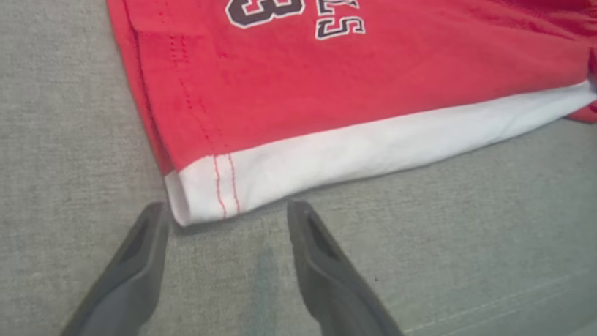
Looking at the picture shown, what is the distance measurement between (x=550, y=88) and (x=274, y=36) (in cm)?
15.9

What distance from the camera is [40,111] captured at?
0.10 meters

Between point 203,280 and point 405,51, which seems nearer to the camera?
point 203,280

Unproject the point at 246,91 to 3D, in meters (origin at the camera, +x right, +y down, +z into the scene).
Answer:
(-0.019, -0.027, 0.130)

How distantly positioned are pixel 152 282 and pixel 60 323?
0.106ft

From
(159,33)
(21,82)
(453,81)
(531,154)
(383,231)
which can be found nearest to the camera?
(21,82)

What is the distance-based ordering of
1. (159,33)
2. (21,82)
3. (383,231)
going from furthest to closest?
(383,231)
(159,33)
(21,82)

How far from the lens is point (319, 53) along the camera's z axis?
0.472 ft

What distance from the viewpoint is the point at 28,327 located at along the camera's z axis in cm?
7.9

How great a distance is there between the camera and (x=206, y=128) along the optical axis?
0.11 m

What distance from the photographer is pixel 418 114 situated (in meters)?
0.16

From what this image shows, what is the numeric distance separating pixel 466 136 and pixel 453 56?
36 millimetres

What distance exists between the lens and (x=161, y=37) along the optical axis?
0.408 ft

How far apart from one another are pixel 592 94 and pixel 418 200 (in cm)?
16.2

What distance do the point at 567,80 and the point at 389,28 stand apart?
0.382 feet

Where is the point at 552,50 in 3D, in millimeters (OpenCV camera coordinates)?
(134, -63, 214)

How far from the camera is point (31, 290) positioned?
0.08m

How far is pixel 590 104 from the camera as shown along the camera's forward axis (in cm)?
24.4

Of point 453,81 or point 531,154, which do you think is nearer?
point 453,81

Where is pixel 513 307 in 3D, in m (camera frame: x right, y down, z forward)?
(0.088, 0.057, 0.166)

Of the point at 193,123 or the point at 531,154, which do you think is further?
the point at 531,154

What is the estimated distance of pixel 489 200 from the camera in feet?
0.59
